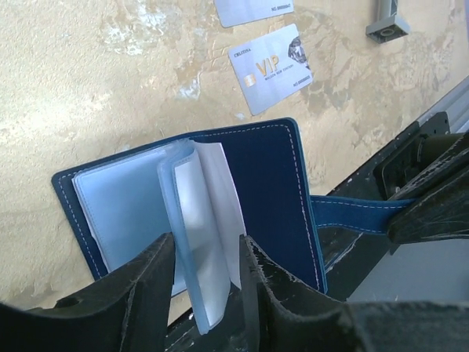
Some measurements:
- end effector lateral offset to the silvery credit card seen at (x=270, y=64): right: 50 mm
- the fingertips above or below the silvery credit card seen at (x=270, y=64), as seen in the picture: below
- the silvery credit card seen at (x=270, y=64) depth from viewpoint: 255 mm
